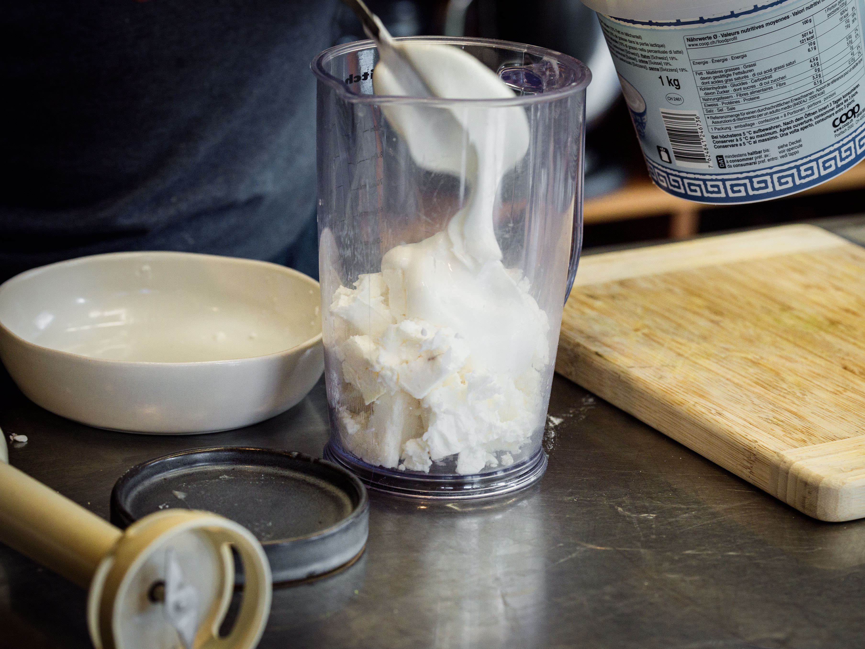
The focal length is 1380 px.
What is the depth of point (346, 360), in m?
0.591
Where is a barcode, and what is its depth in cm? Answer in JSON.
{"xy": [686, 138], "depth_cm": 64.6}
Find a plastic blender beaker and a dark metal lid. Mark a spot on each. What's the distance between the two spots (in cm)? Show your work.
Plastic blender beaker: at (415, 276), depth ≈ 56.9 cm
Dark metal lid: at (258, 500), depth ≈ 56.3 cm
Gap across the image ≈ 11.2 cm
Depth gap = 56.9 − 56.3 = 0.6 cm
Total distance = √(gap across the image² + depth gap²) = √(11.2² + 0.6²) = 11.2 cm
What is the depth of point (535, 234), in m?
0.582
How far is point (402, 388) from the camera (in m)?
0.570
